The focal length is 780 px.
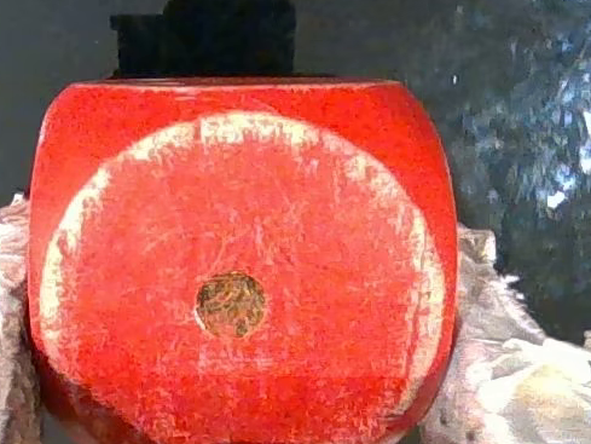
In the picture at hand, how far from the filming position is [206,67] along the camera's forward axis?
0.14m

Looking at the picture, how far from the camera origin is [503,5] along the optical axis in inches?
5.44

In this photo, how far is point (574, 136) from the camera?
0.14 metres

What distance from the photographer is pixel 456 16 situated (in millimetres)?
138

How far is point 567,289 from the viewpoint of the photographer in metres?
0.15

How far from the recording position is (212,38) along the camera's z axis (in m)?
0.13

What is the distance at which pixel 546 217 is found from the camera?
0.15 metres

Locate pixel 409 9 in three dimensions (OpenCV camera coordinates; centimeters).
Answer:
(1.8, -3.5, 13.6)

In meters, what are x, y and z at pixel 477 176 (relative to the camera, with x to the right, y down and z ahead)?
(0.031, -0.008, 0.144)

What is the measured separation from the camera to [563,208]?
146mm

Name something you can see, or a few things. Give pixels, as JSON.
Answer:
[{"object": "red die", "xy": [241, 283]}]
